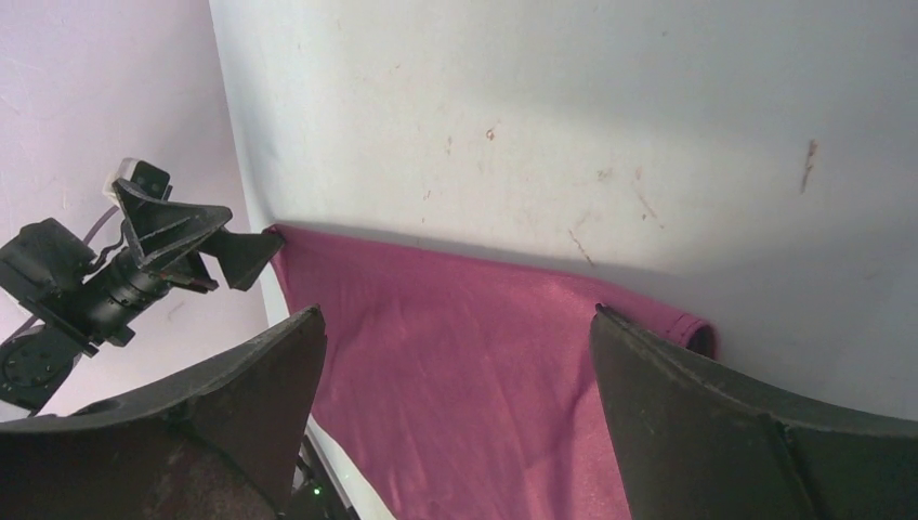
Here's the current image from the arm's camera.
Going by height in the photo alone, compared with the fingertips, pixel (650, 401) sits lower.
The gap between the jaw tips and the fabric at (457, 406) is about 0.121m.
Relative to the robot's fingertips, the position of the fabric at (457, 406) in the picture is lower.
